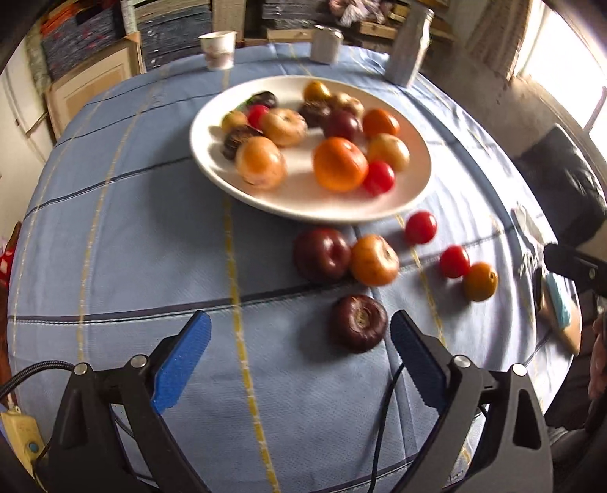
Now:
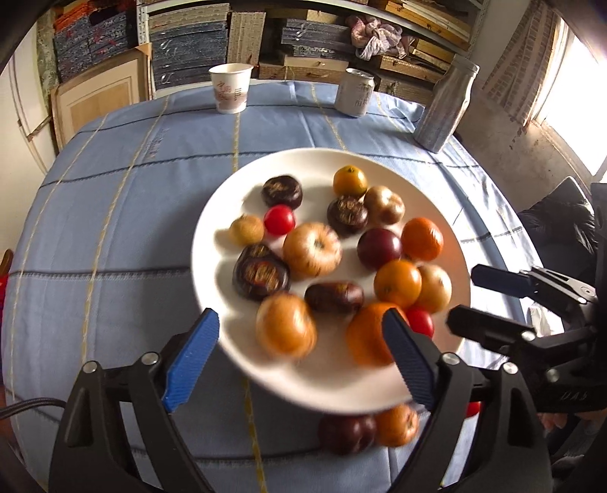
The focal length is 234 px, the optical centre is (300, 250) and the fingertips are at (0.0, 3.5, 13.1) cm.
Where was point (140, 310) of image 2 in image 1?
[147, 193]
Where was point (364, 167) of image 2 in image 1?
[329, 85]
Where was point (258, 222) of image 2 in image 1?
[241, 114]
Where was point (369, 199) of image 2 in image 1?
[331, 101]
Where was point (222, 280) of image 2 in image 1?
[214, 153]
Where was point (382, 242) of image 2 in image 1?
[341, 120]
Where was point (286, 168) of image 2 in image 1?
[264, 88]
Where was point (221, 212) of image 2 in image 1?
[213, 115]
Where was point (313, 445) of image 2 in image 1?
[293, 285]
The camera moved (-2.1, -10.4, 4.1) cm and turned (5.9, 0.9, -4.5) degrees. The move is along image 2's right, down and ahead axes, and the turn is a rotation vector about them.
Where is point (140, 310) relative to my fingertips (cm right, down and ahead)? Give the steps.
Same point in image 1: (147, 193)
Lens distortion: too large to triangulate
Estimated depth ≈ 16.3 cm
Right of the camera ≈ -13.8 cm
Down from the camera ≈ 5.2 cm
From the fingertips = (right, down, depth) - fingertips = (-13.8, 5.2, 16.3) - (0.0, 3.5, 13.1) = (-13.8, 1.7, 3.2) cm
Would closing now pinch that exact spot? no
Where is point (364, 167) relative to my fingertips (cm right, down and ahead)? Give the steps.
Same point in image 1: (329, 85)
Lens distortion: too large to triangulate
Estimated depth ≈ 25.5 cm
Right of the camera ≈ 7.6 cm
Down from the camera ≈ -9.8 cm
From the fingertips = (right, down, depth) - fingertips = (7.6, -9.8, 25.5) - (0.0, 3.5, 13.1) = (7.6, -13.3, 12.4) cm
Would closing now pinch that exact spot? no
